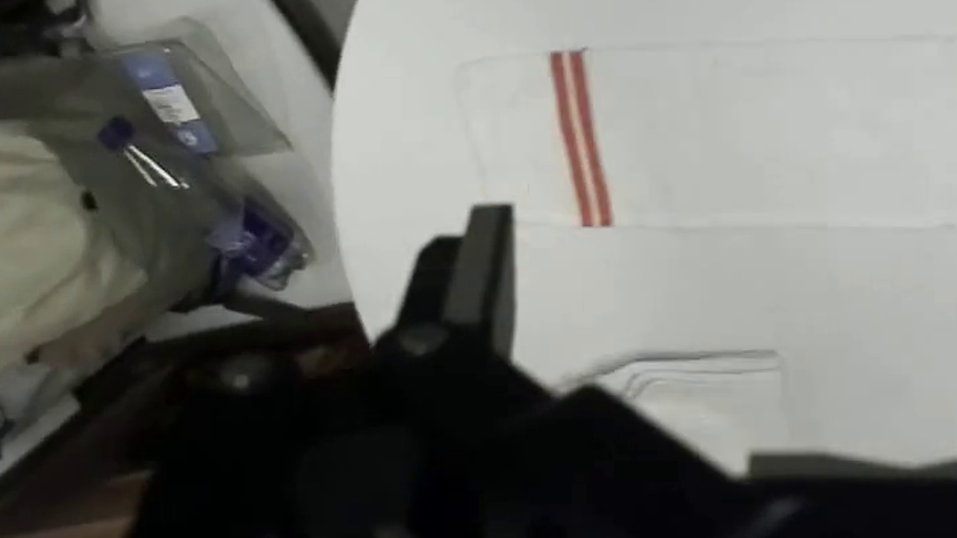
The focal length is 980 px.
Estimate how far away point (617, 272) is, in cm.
76.6
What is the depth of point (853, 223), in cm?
69.9
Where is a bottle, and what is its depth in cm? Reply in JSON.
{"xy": [252, 239], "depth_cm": 95.6}
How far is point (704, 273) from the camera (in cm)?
74.7
